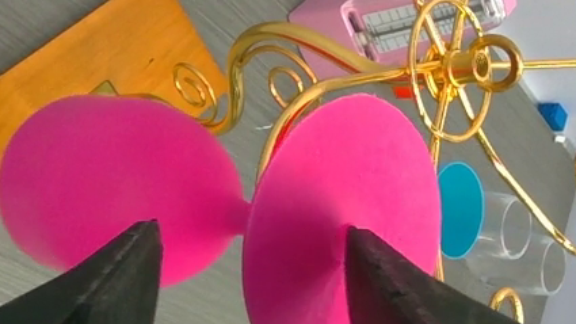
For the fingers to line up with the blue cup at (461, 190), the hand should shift 7.4 in right.
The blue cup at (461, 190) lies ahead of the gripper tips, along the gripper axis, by 9.5 in.
